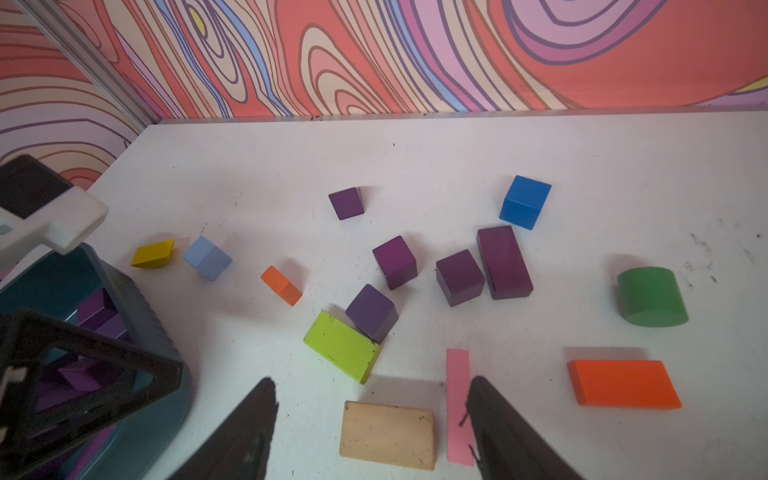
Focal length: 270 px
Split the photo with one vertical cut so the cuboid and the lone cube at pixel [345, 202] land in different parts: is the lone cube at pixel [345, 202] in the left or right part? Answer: Left
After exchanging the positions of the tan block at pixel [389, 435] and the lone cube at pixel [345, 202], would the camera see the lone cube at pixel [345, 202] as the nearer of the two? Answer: Yes
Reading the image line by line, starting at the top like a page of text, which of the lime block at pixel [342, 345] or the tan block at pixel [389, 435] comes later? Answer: The tan block
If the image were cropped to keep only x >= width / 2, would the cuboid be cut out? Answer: No
